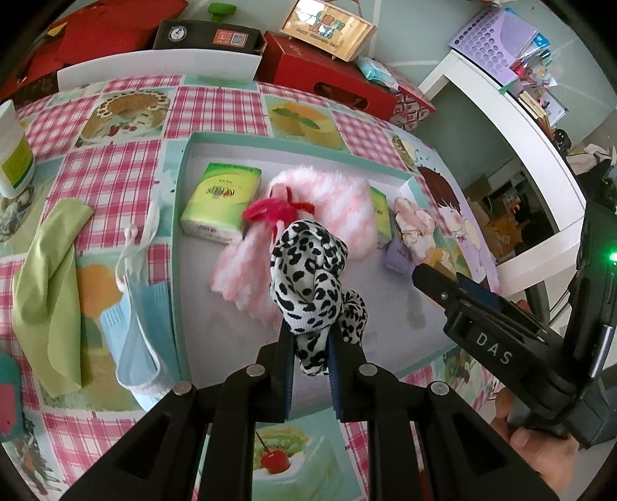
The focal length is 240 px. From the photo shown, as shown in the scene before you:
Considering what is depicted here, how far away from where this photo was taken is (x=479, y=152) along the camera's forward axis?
1.037 m

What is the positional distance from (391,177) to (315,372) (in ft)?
0.924

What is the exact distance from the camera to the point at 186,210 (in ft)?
0.482

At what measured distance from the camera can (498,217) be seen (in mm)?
1126

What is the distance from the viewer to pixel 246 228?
0.159 m

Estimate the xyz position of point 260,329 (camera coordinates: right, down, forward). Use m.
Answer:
(-0.033, 0.045, 0.160)

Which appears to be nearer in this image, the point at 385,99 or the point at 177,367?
the point at 177,367

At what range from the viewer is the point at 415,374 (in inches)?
7.99

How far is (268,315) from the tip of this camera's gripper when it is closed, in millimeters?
35

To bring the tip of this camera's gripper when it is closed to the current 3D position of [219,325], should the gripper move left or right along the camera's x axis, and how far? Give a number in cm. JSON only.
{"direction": "left", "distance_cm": 5.9}

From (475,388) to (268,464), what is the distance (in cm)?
29.2

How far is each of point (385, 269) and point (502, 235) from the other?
4.706 feet

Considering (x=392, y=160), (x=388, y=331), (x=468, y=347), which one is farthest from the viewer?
(x=392, y=160)

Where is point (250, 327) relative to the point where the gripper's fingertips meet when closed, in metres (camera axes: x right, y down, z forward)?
(-0.040, 0.008, 0.027)

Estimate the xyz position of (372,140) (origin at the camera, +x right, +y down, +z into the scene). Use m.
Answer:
(0.111, -0.214, 0.354)

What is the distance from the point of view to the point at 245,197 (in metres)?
0.162

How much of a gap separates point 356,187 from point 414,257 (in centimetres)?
10.0

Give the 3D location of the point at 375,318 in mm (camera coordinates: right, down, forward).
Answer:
(61, 49, 205)

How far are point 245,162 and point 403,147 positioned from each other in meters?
0.344

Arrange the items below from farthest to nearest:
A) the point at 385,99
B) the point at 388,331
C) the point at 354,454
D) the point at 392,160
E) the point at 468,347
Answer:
the point at 385,99, the point at 392,160, the point at 388,331, the point at 354,454, the point at 468,347

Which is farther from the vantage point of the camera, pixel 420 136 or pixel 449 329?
pixel 420 136

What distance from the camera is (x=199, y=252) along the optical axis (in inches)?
6.33

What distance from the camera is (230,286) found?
143mm

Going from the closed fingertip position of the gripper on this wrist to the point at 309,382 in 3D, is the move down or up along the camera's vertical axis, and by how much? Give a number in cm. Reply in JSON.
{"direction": "down", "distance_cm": 5.1}

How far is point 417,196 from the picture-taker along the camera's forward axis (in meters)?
0.296

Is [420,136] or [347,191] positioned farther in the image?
[420,136]

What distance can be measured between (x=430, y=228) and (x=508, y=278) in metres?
0.433
